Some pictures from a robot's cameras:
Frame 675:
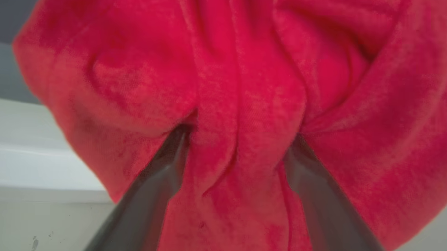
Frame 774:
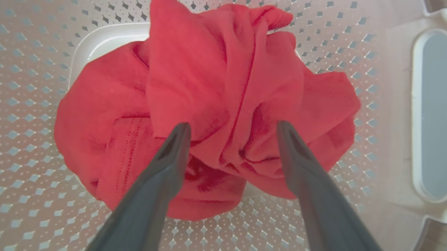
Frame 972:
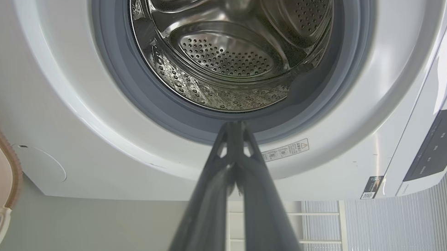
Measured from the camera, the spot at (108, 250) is 0.771 m away.
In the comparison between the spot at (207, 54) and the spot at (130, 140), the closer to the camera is the spot at (130, 140).
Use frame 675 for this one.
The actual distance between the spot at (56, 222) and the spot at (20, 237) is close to 0.062 m.
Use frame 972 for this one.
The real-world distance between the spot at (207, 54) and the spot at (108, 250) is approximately 0.712 m.
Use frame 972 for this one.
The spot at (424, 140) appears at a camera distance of 0.318 m.
